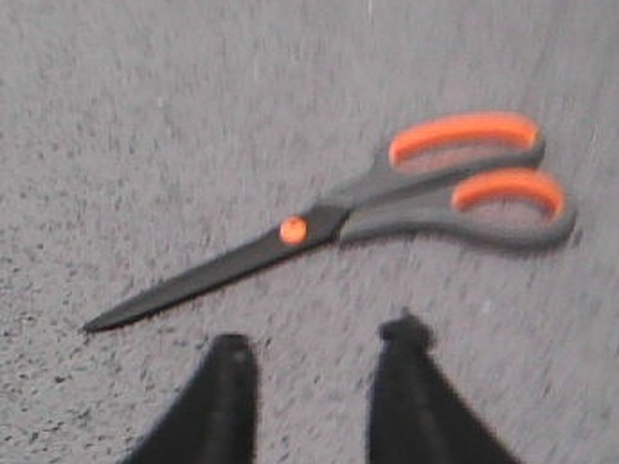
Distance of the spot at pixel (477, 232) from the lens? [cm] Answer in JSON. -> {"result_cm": 34.2}
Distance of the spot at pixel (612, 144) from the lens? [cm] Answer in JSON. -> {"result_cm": 39.3}
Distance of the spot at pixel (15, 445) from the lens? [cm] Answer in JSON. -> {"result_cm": 27.2}
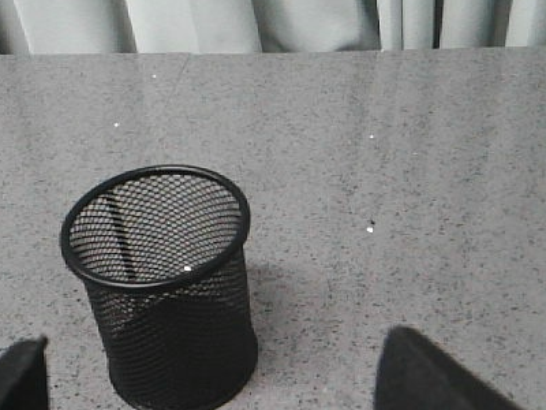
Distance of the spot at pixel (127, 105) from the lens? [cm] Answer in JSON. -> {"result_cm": 59.2}
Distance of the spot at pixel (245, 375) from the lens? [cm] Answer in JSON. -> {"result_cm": 34.4}
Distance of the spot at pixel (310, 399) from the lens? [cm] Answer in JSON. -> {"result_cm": 34.0}
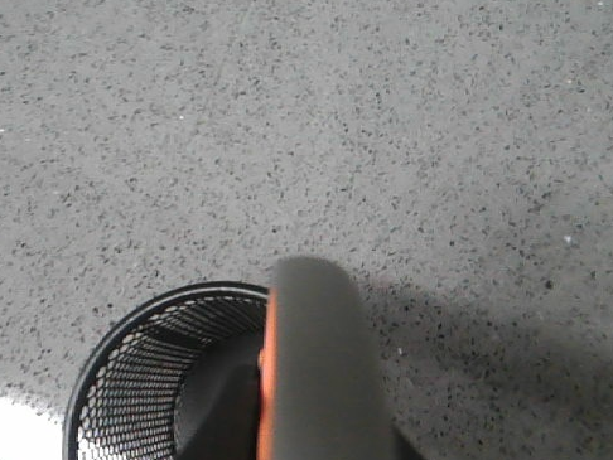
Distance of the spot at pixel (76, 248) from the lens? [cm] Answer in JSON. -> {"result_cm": 29.3}
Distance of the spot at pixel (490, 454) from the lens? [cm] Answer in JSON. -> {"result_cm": 25.6}
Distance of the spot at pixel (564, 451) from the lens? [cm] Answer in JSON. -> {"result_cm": 25.4}
